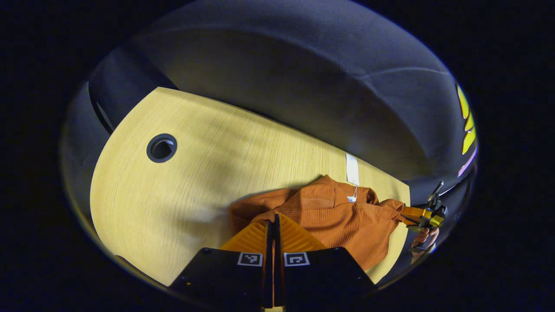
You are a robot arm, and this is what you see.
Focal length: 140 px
is the spot at pixel x=308, y=250 more distant from the lens than the spot at pixel x=170, y=189
(yes/no) No.
How much is the distance from the spot at pixel x=269, y=233 to the spot at pixel x=170, y=189? 17.3 cm.
Judging from the image, how far is the spot at pixel x=266, y=250 from the spot at pixel x=308, y=250? 2.9 cm.
the camera and the spot at pixel x=291, y=245 less than 16 cm apart? (yes/no) Yes.
